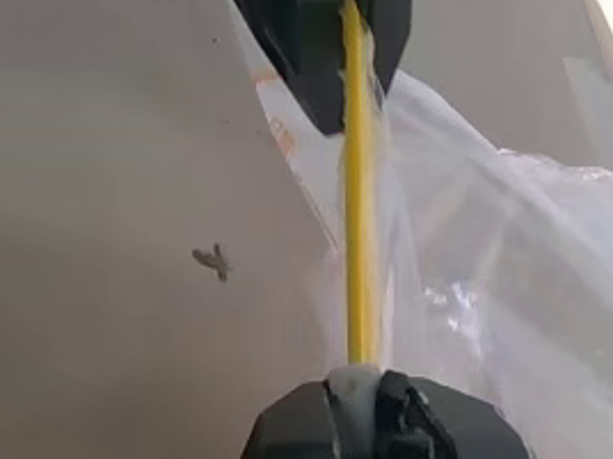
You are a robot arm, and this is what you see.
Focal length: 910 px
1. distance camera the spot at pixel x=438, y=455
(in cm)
~7.5cm
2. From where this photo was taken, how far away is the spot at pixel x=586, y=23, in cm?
~36.8cm
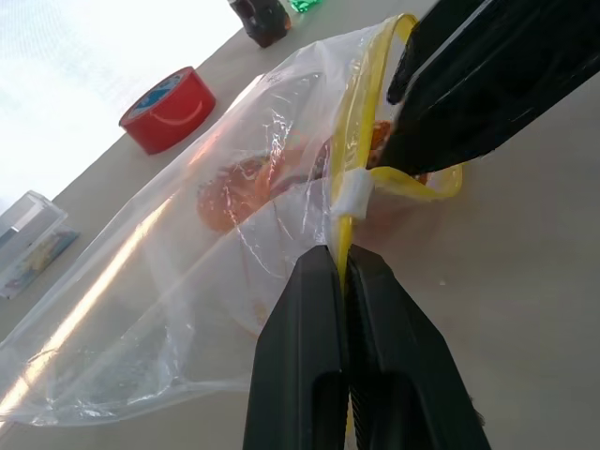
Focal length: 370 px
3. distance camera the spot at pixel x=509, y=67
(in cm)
~8.0cm
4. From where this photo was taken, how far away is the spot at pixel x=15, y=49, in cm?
~65.7cm
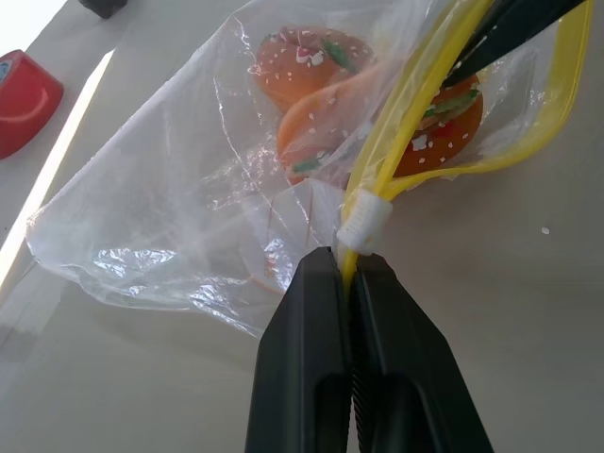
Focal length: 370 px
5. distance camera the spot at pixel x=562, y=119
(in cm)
~13.1cm
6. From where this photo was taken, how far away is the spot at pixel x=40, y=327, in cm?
~21.9cm
